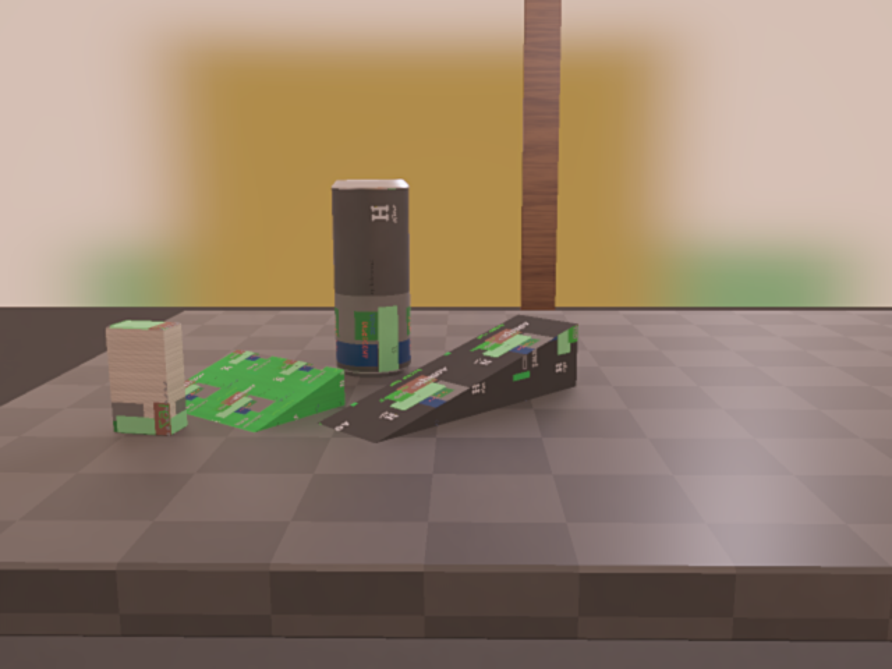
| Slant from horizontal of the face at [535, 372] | 90° |
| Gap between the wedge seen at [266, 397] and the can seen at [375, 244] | 5.2 cm |
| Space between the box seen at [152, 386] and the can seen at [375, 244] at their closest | 13.9 cm |
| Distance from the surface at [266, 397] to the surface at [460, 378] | 11.5 cm |
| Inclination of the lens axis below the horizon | 11° |
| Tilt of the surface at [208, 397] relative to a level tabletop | 17° |
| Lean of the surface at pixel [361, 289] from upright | 0° |
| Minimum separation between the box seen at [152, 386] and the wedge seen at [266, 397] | 1.6 cm |
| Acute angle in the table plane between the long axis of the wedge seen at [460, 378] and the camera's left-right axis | 44° |
